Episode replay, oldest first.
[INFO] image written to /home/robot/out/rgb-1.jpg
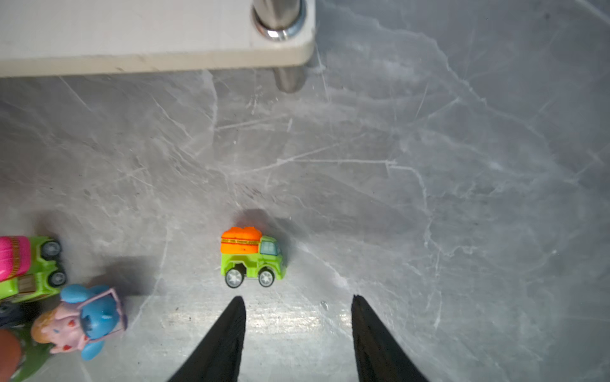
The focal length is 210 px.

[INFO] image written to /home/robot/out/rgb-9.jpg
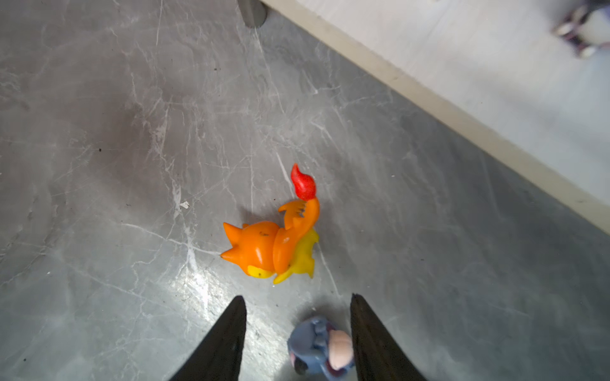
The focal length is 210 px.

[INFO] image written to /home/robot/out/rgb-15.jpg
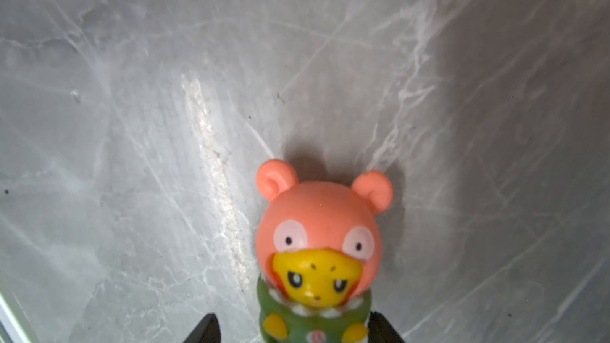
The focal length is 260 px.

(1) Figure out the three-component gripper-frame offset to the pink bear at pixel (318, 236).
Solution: right: 0.3 inches, up: 1.6 inches, back: 0.1 inches
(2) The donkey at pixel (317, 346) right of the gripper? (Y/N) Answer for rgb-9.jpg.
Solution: Y
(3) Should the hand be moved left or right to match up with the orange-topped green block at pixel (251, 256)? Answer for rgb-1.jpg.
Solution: left
